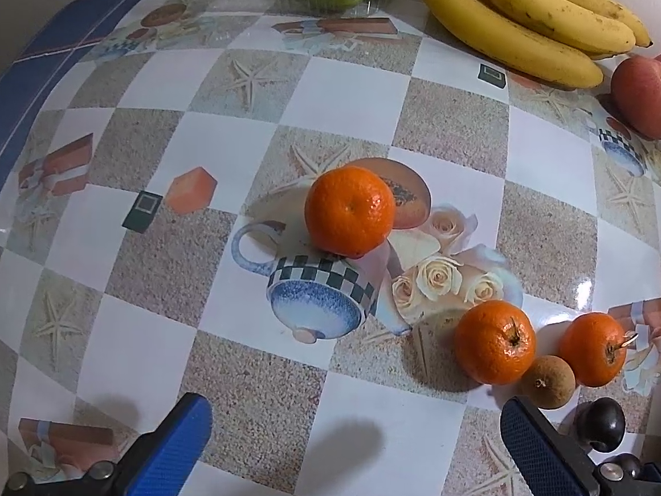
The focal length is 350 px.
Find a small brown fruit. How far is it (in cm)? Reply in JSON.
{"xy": [547, 381], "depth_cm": 13.6}
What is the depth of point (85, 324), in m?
0.156
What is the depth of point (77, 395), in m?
0.146
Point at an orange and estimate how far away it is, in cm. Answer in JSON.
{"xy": [348, 211], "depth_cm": 14.0}
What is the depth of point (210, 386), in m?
0.152
